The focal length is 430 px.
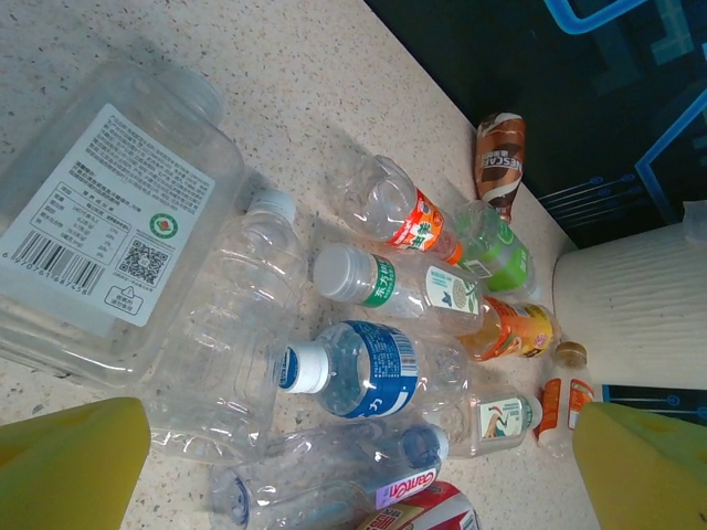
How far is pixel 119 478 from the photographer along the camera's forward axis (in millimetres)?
84

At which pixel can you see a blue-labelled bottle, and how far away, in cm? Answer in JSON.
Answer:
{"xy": [365, 370], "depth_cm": 26.2}

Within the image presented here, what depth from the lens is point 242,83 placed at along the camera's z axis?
314 millimetres

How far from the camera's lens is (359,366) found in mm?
263

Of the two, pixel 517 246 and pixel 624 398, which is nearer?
pixel 517 246

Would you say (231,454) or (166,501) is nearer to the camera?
(231,454)

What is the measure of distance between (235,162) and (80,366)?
124 millimetres

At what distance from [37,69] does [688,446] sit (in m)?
0.296

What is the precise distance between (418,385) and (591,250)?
0.434 meters

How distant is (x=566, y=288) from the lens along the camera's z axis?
1.995 feet

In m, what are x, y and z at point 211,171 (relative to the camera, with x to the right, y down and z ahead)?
(-0.073, -0.048, 0.222)

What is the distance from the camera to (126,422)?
86 mm

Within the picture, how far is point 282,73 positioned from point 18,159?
22.4cm

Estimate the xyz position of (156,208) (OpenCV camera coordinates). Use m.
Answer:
(-0.092, -0.026, 0.199)

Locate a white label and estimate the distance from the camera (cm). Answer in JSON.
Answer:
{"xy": [99, 232], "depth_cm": 18.0}

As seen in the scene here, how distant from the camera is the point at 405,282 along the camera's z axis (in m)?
0.321

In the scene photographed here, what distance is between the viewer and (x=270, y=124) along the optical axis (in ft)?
1.066

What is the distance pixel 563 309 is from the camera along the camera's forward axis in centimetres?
60.3

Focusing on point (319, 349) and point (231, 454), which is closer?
point (231, 454)
